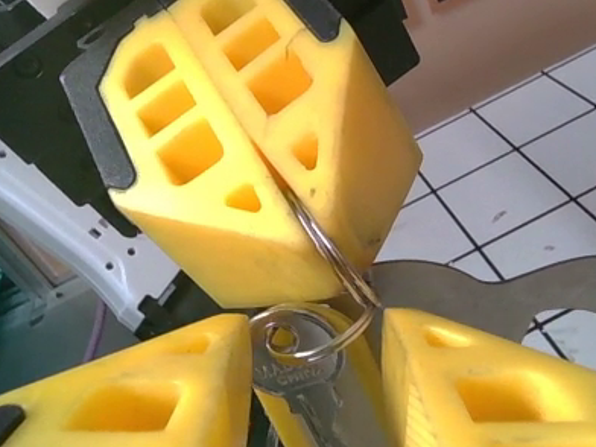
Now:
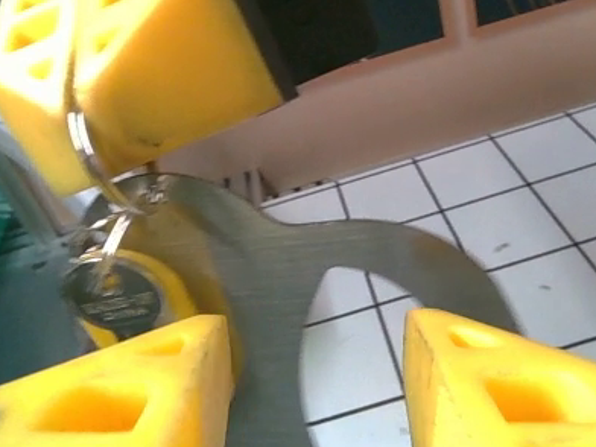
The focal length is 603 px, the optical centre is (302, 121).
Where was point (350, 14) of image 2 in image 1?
moved
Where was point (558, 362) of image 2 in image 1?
on the gripper
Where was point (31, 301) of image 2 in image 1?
[32, 358]
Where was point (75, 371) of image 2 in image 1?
on the gripper
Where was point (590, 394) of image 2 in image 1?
on the gripper
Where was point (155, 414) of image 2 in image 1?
on the gripper
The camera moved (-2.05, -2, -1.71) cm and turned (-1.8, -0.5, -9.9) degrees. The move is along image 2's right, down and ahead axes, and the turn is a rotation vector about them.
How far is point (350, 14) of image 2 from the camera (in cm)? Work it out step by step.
Same point in image 1: it moved, so can't triangulate
Depth ≈ 16.4 cm
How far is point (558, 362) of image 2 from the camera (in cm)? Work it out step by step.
Same point in image 1: it moves with the camera, so can't triangulate
Depth ≈ 7.1 cm
